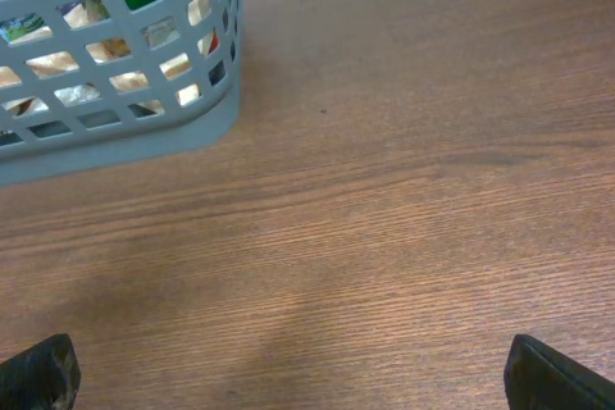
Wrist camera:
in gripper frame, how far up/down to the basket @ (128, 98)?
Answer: It's 0.9 in up.
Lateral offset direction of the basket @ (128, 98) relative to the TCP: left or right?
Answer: Left, as far as I can tell.
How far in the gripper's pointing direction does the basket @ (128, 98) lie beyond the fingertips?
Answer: About 7.9 in.
